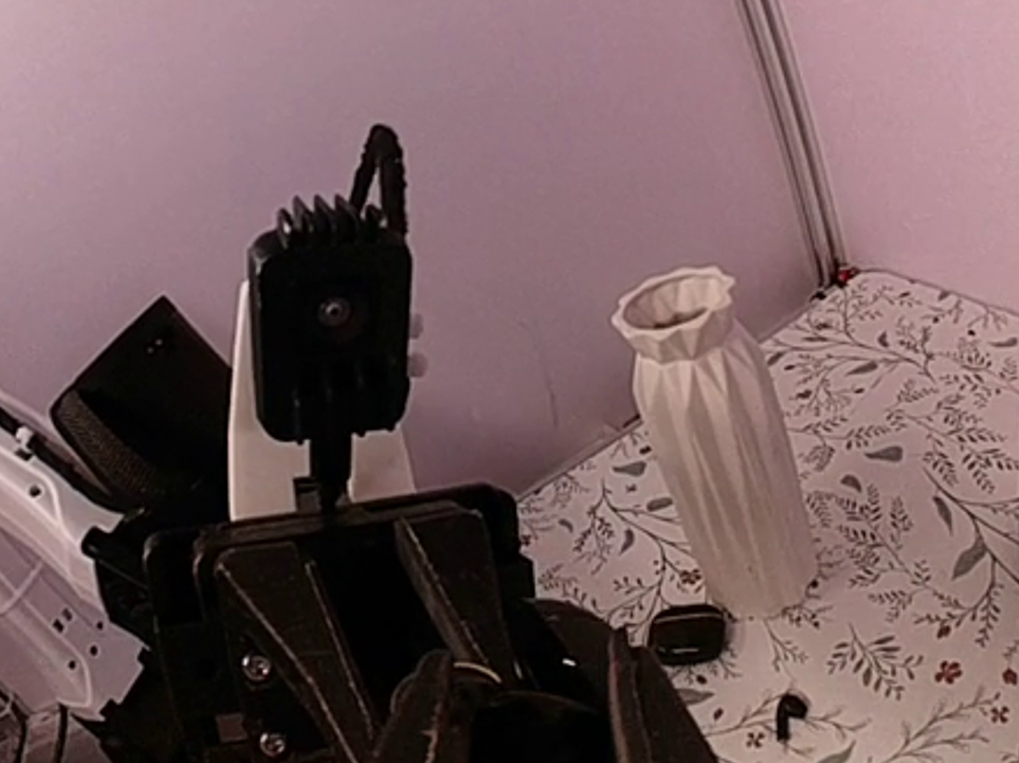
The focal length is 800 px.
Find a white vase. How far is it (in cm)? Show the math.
Location: (724, 443)
Opposite edges: (658, 465), (782, 424)
Apparent size = √((782 − 658)² + (465 − 424)²) = 131 px
Physical size ≈ 7.6 cm
Depth = focal length × physical size ÷ apparent size = 800 × 7.6 ÷ 131 = 46.4 cm
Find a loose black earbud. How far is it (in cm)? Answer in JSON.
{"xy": [787, 715], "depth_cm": 41.5}
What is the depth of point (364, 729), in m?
0.125
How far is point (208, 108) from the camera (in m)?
0.596
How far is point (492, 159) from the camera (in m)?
0.701
